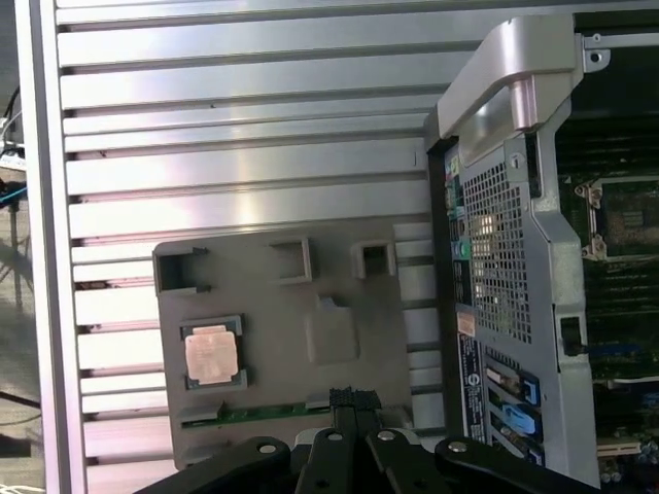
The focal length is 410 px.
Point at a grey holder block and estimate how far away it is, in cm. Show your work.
Pixel: (333, 344)
Endpoints: (306, 333), (353, 327)
Span in pixels = sqrt((353 - 306)^2 + (333 - 327)^2) = 47 px
Real span: about 2.7 cm
Depth = focal length * real span / span in pixels = 410 * 2.7 / 47 = 23.6 cm
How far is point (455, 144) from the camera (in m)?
0.33
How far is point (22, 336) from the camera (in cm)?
118.1
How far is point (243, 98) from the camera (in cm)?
37.5
